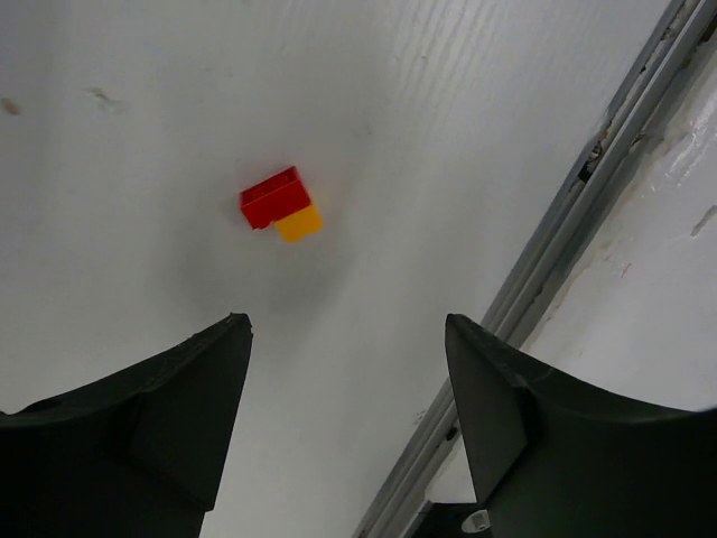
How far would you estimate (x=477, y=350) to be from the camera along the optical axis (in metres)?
0.107

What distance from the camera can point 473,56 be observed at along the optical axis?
158 mm

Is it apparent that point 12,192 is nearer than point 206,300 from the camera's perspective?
Yes

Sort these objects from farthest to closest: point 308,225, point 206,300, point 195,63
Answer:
point 206,300 > point 308,225 > point 195,63

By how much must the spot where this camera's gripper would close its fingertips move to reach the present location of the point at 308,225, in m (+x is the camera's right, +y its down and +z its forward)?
(-0.014, -0.035, 0.014)

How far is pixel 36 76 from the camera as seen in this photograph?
0.131 m

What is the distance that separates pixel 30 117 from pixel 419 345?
0.606 feet

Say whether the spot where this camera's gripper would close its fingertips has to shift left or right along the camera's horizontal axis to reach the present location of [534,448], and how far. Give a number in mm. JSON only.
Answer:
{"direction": "right", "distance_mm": 35}

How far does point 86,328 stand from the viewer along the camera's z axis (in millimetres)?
180

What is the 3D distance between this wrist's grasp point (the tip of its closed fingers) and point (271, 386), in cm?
9.0

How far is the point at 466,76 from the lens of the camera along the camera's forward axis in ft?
0.527

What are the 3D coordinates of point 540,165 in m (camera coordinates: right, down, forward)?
(0.077, -0.047, 0.188)

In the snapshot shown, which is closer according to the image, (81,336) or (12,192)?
(12,192)

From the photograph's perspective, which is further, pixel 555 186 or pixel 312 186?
pixel 555 186

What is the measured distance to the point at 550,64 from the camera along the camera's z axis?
165mm

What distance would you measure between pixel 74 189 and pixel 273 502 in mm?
217

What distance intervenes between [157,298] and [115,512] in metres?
0.120

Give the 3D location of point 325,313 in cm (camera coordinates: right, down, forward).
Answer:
(-1.7, 1.8, 20.4)

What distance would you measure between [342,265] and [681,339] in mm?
233

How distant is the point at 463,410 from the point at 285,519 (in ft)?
0.720

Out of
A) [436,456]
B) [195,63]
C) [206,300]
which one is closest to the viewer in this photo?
[195,63]

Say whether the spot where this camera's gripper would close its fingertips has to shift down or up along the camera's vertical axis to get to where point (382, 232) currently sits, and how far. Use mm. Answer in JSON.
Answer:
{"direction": "up", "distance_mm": 34}

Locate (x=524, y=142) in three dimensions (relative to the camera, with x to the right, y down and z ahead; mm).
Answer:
(68, -55, 181)

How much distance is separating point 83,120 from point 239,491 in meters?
0.216

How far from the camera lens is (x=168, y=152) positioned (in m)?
0.151

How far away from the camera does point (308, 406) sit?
0.769 ft

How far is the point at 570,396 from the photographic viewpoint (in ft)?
0.254
